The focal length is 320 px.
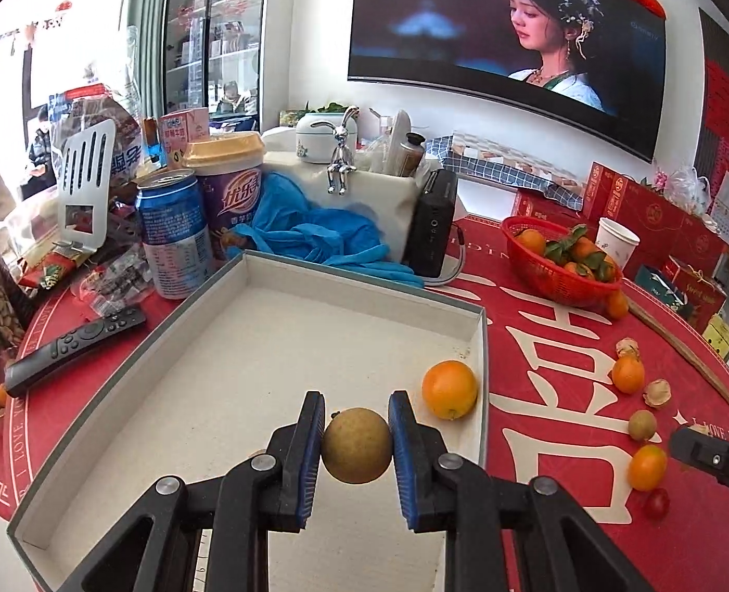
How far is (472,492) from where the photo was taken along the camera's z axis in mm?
62

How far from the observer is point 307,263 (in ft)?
0.840

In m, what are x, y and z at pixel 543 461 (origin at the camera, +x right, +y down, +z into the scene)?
(0.117, 0.104, 0.162)

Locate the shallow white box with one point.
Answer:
[238, 372]

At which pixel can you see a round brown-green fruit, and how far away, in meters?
(358,445), 0.092 meters

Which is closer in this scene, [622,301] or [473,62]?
[622,301]

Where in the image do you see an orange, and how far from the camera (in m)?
(449, 389), 0.174 m

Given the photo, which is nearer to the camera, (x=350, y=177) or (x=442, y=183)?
(x=350, y=177)

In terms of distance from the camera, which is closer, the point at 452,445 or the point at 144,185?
the point at 452,445

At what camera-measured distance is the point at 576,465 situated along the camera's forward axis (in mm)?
157

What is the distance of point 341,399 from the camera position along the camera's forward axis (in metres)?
0.192

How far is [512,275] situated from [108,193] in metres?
0.441

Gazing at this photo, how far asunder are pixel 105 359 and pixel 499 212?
1.693 meters

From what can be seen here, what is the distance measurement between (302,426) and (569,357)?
258mm

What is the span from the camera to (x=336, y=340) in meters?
0.235

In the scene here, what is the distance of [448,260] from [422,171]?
0.109 metres

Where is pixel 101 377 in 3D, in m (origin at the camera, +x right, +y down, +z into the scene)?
(-0.203, 0.058, 0.179)

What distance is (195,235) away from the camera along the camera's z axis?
242 millimetres

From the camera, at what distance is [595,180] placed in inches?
46.61

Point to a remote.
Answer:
(72,349)

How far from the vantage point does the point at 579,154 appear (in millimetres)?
1432
